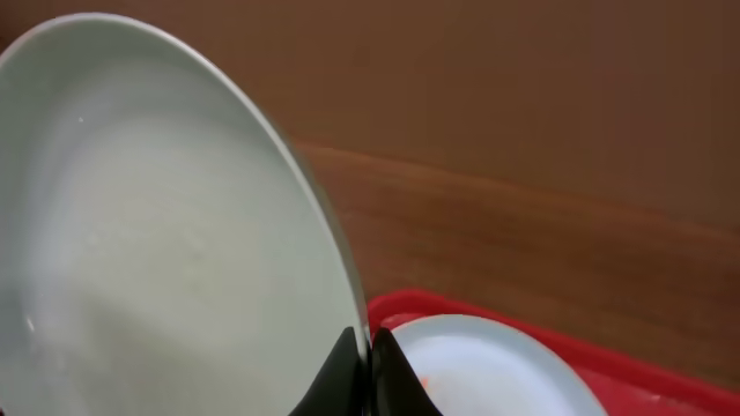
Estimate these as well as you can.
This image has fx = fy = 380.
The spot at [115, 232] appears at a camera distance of 13 cm.
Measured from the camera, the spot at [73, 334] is 14 cm away.
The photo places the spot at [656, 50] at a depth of 29 cm.
